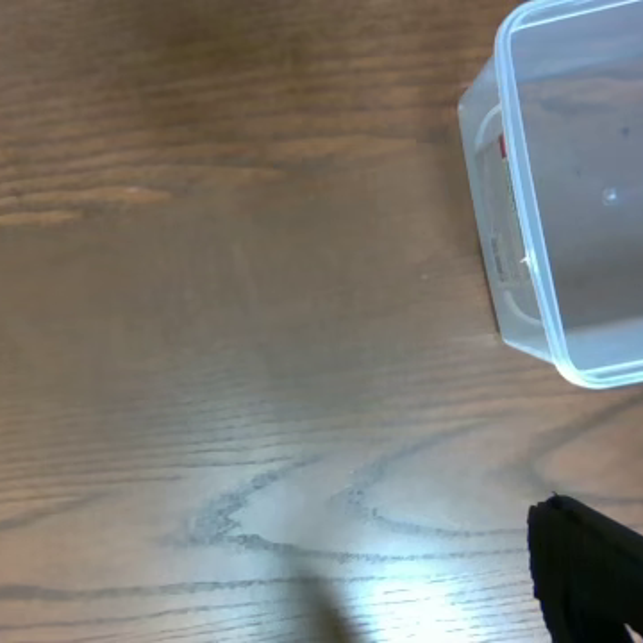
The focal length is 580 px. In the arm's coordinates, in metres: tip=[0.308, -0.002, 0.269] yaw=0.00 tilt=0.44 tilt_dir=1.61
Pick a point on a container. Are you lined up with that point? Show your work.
Container: pixel (640, 104)
Where the gripper would land: (256, 369)
Gap right in the picture ≈ 0.239 m
Gap up in the picture ≈ 0.169 m
Picture right, in the arm's axes = (cos(yaw), sin(yaw)) = (cos(0.00), sin(0.00)) = (1.000, 0.000)
Picture up, in the arm's axes = (-sin(yaw), cos(yaw)) = (0.000, 1.000)
Move = gap right × picture right + gap up × picture up = 0.239 × (1.000, 0.000) + 0.169 × (0.000, 1.000) = (0.239, 0.169) m
New position = tip + move = (0.308, -0.002) + (0.239, 0.169) = (0.547, 0.167) m
Length of the move = √(0.239² + 0.169²) = 0.293 m
Lined up (within 0.02 m)? 0.293 ≥ 0.02, so no
